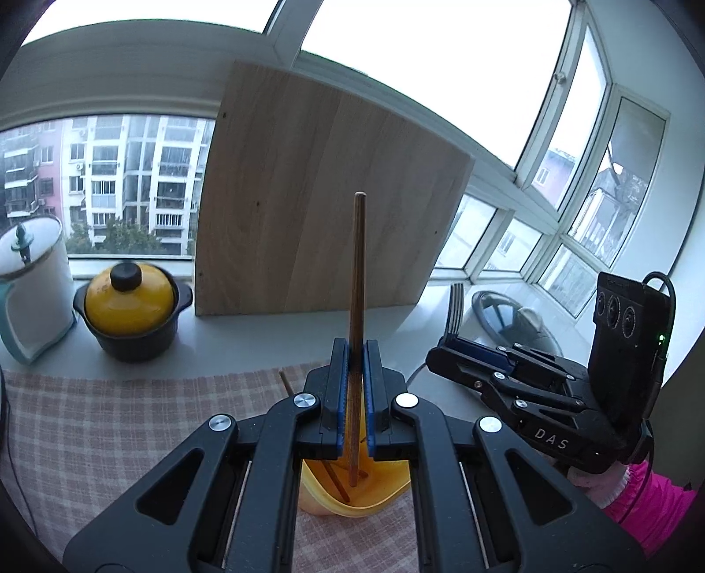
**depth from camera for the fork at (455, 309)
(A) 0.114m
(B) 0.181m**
B

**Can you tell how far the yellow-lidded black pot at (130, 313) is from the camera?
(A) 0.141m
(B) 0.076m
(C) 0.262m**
C

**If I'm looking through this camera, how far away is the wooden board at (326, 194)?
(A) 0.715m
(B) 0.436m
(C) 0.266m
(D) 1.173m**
B

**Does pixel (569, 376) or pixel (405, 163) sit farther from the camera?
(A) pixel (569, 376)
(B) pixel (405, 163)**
B

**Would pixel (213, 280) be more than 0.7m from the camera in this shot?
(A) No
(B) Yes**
A

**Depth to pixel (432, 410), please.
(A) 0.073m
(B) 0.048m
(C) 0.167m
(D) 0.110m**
A

